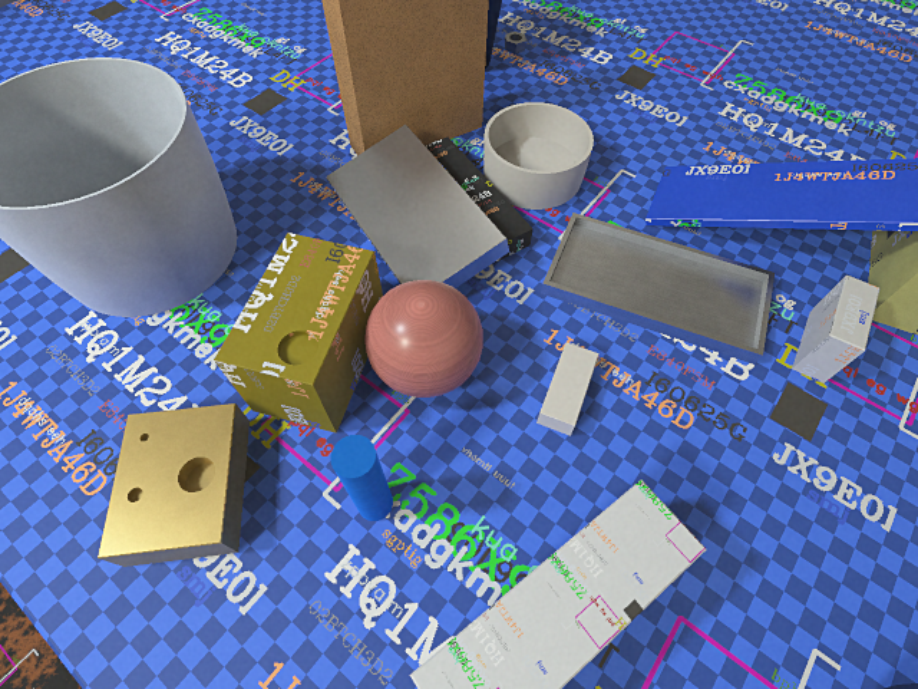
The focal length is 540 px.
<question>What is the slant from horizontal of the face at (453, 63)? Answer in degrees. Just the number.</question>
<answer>90</answer>
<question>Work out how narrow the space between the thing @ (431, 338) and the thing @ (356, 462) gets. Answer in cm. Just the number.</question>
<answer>4.7</answer>
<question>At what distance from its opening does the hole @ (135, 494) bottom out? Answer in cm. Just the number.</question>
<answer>0.5</answer>
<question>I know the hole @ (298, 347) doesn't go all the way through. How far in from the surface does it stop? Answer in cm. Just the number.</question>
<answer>0.4</answer>
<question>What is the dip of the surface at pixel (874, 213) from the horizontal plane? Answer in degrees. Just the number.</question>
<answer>22</answer>
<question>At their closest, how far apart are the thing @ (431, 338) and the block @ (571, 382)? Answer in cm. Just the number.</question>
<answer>4.5</answer>
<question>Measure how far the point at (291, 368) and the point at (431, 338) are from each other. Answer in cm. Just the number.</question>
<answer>7.3</answer>
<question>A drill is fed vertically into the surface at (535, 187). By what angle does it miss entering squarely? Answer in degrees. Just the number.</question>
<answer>88</answer>
